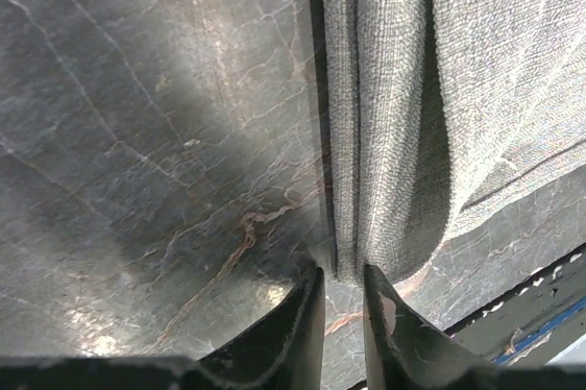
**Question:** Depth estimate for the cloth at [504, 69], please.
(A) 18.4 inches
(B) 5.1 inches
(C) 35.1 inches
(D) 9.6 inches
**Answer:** B

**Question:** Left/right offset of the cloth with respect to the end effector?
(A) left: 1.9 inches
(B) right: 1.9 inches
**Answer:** B

